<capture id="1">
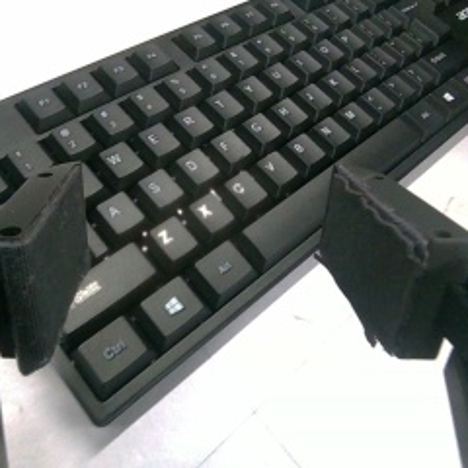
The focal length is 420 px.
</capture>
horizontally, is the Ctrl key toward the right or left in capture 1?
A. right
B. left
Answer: B
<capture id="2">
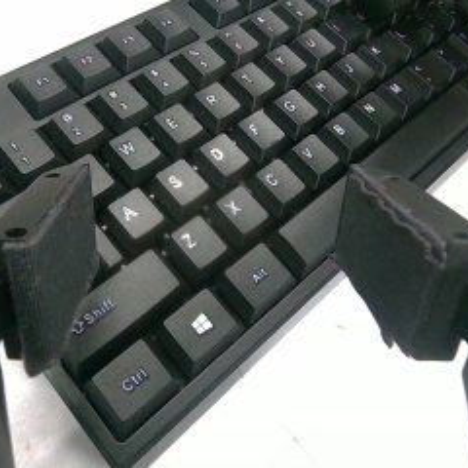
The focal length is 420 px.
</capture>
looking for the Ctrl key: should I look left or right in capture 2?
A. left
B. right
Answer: A
